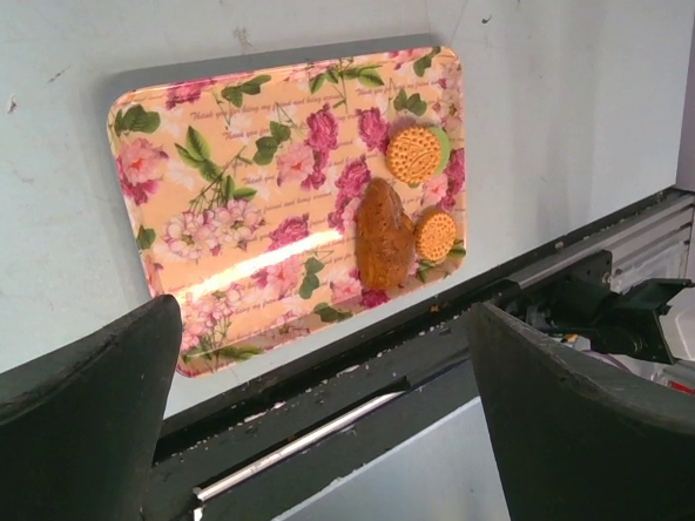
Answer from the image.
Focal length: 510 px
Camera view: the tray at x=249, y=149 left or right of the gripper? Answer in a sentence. From the hand's current position, the tray is to the left.
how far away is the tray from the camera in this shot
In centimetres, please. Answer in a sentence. The tray is at a depth of 37.1 cm.
